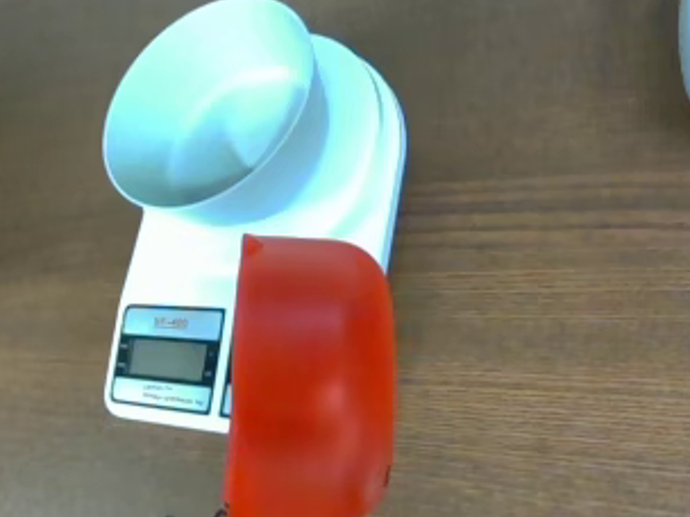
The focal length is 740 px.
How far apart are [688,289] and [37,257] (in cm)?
38.9

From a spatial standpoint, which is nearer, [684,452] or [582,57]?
[684,452]

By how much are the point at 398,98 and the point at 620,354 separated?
0.183m

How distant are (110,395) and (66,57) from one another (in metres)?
0.304

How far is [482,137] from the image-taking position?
1.278 ft

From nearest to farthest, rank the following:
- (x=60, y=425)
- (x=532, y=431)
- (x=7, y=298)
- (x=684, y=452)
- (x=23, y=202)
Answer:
(x=684, y=452), (x=532, y=431), (x=60, y=425), (x=7, y=298), (x=23, y=202)

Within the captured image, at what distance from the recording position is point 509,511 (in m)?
0.313

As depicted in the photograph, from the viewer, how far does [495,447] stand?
1.067 ft

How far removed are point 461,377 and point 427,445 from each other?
3.4 centimetres

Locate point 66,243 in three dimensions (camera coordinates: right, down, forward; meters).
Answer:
(-0.188, -0.010, 0.480)

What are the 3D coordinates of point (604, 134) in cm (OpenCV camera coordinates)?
(11.9, -5.7, 36.5)

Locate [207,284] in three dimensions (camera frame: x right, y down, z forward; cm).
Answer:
(-7.4, 1.4, 38.9)

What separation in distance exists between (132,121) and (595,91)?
23.2 centimetres

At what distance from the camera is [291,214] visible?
36.7 cm

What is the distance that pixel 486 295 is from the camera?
13.95 inches

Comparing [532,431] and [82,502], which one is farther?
[82,502]

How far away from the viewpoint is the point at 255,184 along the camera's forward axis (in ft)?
1.089

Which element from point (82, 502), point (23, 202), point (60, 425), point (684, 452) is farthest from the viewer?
point (23, 202)

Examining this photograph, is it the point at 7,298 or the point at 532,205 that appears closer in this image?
the point at 532,205

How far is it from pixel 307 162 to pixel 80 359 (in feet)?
0.648

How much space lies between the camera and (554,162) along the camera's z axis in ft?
1.210

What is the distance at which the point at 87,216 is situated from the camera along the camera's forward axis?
0.483 metres

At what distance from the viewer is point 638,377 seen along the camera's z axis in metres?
0.316
